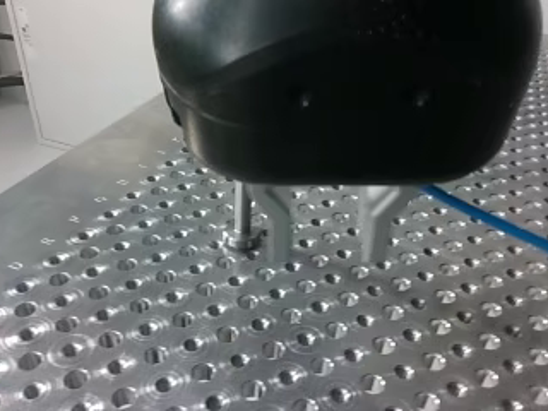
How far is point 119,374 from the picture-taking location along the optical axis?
7.56 inches

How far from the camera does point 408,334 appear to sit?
0.22 metres

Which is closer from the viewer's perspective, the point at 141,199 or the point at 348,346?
the point at 348,346

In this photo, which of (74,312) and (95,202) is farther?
(95,202)

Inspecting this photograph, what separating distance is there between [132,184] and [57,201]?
0.04 m

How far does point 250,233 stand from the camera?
10.09 inches

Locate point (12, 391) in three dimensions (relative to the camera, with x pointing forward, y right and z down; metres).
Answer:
(0.184, -0.091, 0.065)

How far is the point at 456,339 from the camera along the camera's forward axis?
0.21m

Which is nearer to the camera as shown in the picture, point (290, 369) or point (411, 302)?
point (290, 369)

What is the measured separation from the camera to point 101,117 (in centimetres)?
153.2

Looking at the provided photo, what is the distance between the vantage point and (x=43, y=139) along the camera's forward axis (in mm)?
1661

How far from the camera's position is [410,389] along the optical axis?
0.19 m

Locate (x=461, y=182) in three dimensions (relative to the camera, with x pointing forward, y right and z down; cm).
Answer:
(31.8, 11.5, -1.4)

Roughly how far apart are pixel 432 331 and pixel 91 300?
0.474 ft

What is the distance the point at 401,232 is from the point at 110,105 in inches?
53.70

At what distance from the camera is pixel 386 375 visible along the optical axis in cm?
19.7

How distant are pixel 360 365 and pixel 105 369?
0.316ft
